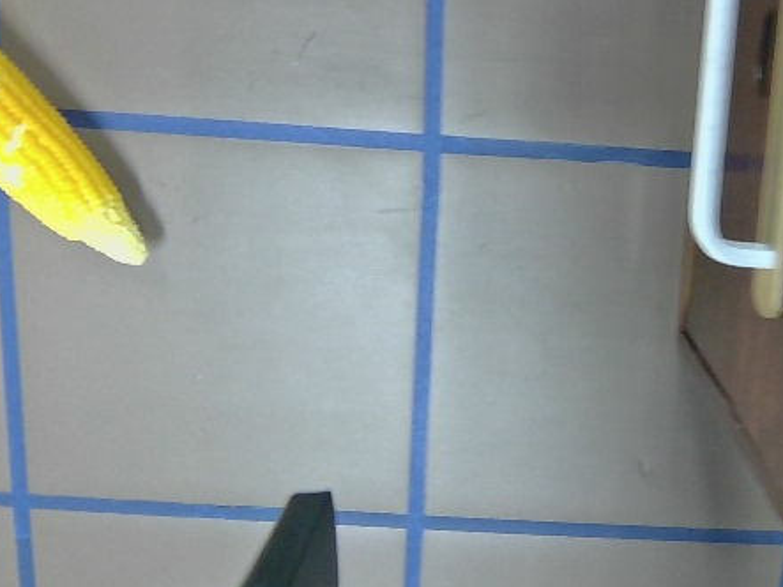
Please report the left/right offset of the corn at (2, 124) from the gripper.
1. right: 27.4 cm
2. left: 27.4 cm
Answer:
2.
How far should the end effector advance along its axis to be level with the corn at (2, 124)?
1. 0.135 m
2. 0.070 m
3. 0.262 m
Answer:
3.
